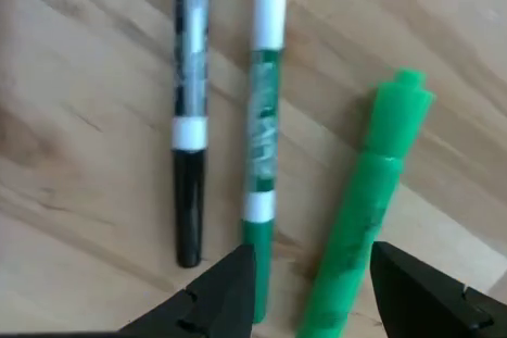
In an unmirrored copy of the camera image, which side of the black pen located at (189,136) would the green marker located at (404,99) appear on: left or right? right
Suppose the image is cut down the middle and the two halves trade places. Would the green marker located at (404,99) then sit in the left-hand half? yes
